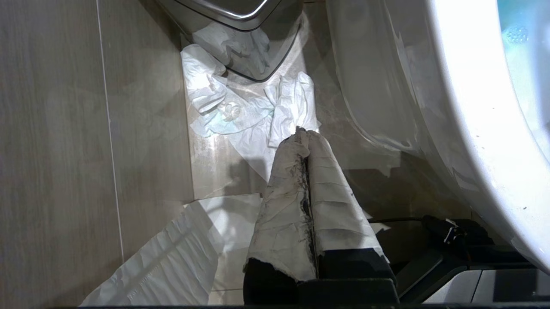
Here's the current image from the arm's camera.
Operator: For this image, determine the depth of point (152, 191). Answer in millimetres.
Robot: That's 445 mm.
Operator: Depth of point (118, 228) from the viewer (millimetres)?
Robot: About 347 mm from the camera.
Operator: If you stretched a string from point (118, 228) straight to point (152, 191), how long would it be (millimetres)?
Robot: Roughly 104 mm.
